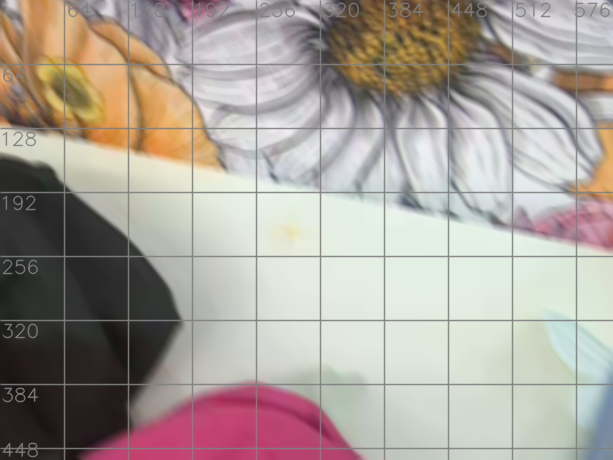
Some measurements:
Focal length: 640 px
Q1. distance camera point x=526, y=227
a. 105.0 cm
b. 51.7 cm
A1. b

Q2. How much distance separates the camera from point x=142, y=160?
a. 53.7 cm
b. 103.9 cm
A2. a

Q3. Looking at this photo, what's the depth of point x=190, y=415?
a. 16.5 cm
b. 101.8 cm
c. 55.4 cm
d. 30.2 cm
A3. d

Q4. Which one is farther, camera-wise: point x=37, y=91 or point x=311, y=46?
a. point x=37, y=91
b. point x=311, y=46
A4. a

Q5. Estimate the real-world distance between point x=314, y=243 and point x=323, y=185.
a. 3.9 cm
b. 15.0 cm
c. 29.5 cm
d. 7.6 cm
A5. d

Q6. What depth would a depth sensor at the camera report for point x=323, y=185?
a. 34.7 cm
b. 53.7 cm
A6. b

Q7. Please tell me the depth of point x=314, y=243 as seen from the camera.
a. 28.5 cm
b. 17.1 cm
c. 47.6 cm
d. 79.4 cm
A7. c

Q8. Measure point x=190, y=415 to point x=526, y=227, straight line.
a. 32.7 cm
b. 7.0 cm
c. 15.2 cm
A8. a

